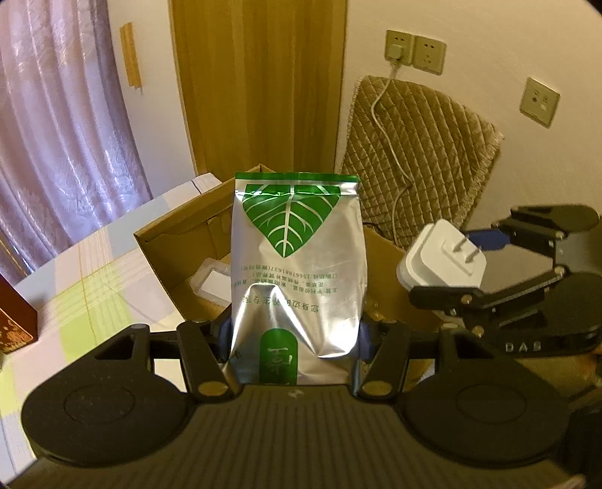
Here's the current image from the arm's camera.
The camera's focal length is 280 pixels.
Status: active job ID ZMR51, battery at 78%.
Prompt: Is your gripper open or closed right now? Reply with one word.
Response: Open

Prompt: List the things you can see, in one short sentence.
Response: I can see a silver and green bag, a cardboard box, a white plug adapter, a checked tablecloth, a curtain, a quilted chair and wall sockets.

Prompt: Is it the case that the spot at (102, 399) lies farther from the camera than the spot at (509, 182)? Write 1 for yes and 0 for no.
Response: 0

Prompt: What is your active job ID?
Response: My active job ID is ZMR51.

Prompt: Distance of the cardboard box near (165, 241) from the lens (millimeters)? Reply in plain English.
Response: 346 mm from the camera.

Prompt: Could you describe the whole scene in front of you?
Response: I'm looking at a table with a checked cloth, where a shiny silver bag with green leaf artwork stands in front of an open cardboard box. A white plug adapter is at the right, beside a black mechanical arm. Behind them are a pale purple curtain, a wooden panel, a quilted chair back and a wall with sockets.

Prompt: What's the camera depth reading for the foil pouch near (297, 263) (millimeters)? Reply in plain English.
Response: Maybe 135 mm.

